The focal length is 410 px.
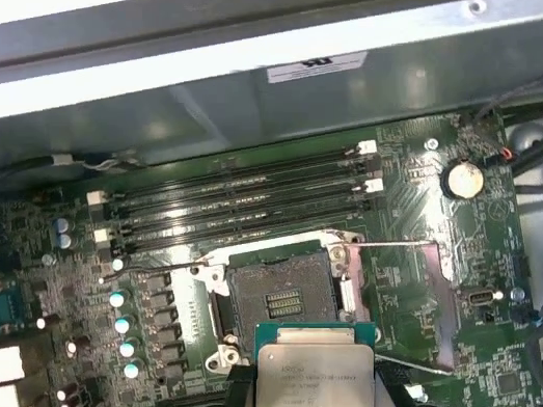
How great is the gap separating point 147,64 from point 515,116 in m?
0.239

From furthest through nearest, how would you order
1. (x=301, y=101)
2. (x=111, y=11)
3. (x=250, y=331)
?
(x=250, y=331), (x=301, y=101), (x=111, y=11)

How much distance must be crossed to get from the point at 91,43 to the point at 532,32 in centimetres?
13.0

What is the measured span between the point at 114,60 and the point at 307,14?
0.042 m

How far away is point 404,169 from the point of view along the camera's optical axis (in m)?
0.236

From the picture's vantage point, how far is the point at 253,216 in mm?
238

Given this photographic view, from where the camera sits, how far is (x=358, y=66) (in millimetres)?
135

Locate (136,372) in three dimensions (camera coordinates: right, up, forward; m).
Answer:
(-0.077, -0.096, 0.232)

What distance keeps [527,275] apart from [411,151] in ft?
0.323

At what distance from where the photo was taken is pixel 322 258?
0.762 feet

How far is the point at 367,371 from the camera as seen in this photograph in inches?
5.43

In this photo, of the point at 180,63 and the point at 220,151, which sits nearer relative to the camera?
the point at 180,63

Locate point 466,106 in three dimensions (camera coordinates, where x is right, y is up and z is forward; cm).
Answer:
(11.2, 5.6, 23.2)

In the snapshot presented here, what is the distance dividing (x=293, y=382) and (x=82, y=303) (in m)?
0.157

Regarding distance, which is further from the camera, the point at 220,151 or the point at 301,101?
the point at 220,151

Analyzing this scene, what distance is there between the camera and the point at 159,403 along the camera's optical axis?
23.9 cm

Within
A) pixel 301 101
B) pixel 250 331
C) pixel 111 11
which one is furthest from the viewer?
pixel 250 331

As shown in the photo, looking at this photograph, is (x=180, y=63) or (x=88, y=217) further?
(x=88, y=217)

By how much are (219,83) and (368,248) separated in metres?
0.146

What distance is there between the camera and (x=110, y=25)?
88 millimetres

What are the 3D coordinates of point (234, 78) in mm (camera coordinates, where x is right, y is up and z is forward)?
(-11, 37, 124)

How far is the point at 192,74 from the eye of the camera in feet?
0.294

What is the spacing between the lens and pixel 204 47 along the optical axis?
8.9 centimetres
